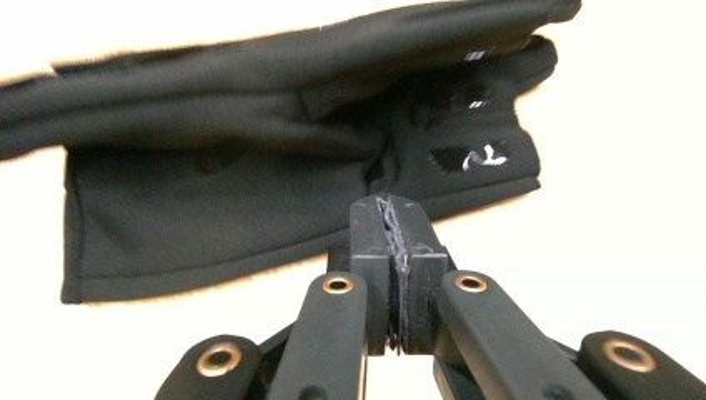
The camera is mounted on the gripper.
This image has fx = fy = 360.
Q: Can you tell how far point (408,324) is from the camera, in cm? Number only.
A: 7.5
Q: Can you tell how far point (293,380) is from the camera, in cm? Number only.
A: 4.7
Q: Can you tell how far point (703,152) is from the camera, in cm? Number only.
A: 16.9
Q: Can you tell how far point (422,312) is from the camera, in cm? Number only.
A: 7.4
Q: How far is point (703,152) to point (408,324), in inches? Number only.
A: 7.3
